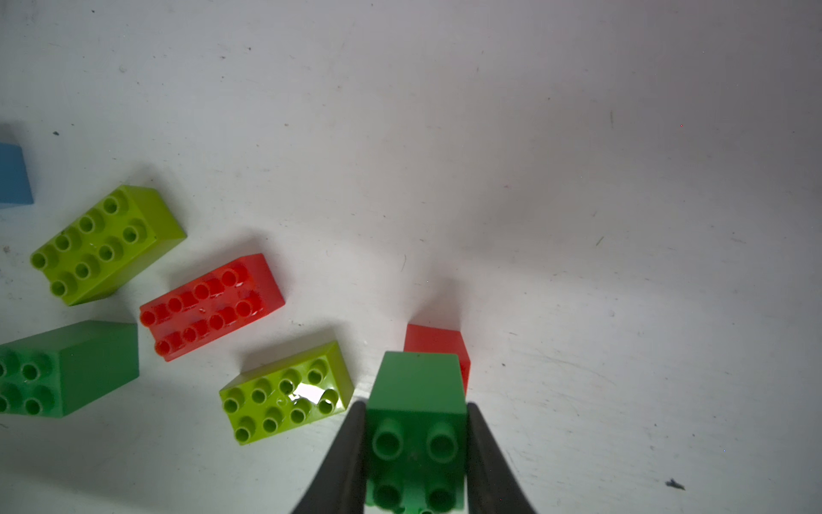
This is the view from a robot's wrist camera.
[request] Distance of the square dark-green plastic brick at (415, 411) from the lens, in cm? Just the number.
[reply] 7.9
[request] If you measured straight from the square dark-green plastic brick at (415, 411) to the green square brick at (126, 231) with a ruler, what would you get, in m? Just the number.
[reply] 0.170
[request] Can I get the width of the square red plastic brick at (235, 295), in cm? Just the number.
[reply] 3.1
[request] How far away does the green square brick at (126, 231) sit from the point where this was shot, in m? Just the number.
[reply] 0.147
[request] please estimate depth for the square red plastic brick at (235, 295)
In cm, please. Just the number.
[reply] 15.4
